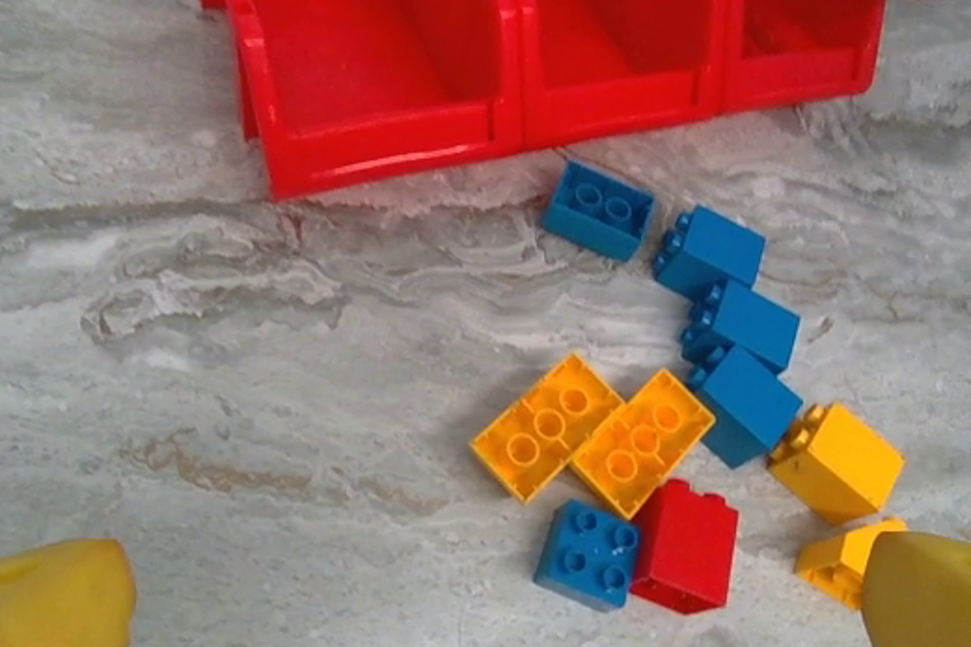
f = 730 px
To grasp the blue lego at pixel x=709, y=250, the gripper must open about 4.7 centimeters.
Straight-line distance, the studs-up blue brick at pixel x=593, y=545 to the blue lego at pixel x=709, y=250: 15.0 centimeters.
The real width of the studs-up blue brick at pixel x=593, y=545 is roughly 3.4 centimeters.
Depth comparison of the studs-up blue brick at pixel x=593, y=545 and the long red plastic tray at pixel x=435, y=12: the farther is the long red plastic tray.
